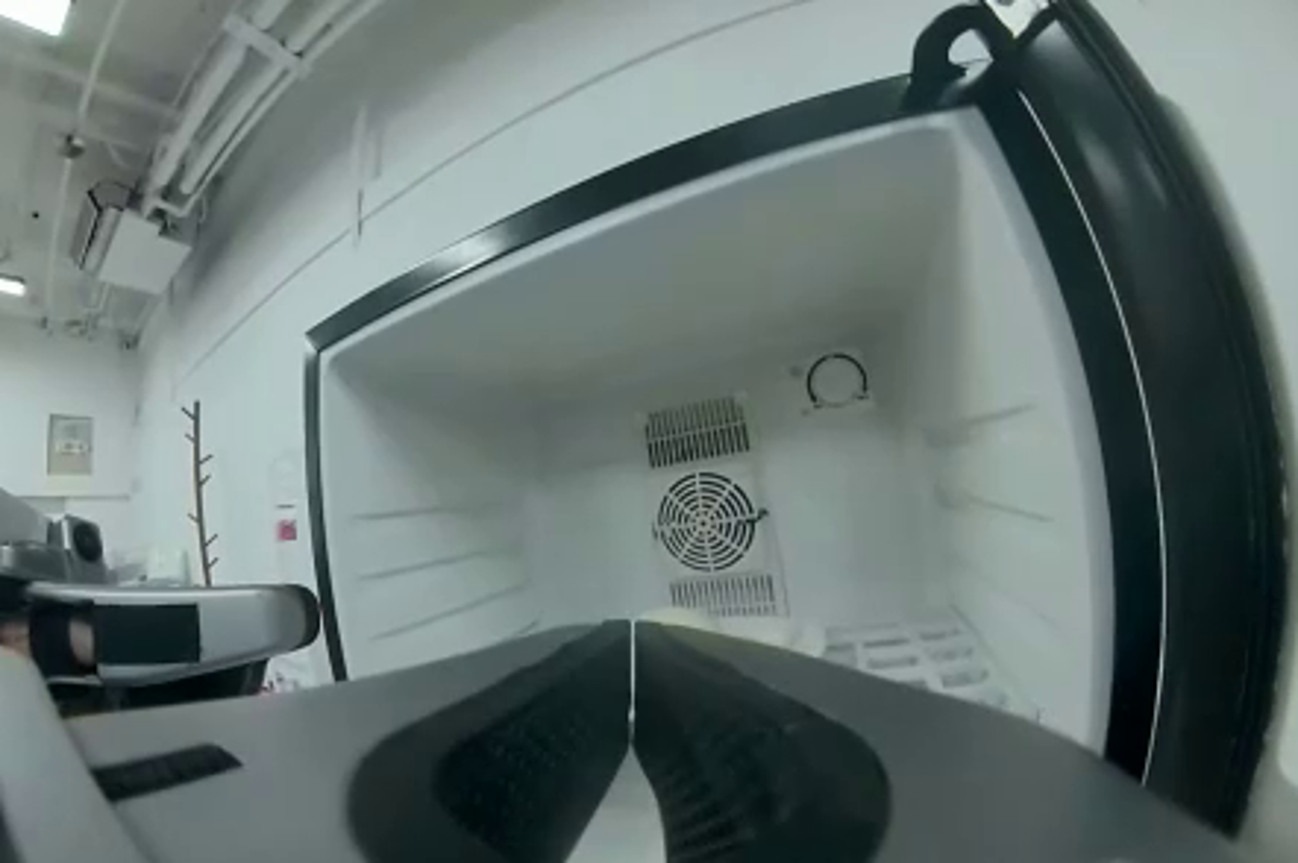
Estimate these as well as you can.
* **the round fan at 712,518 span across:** 7.8cm
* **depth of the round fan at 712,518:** 34.4cm
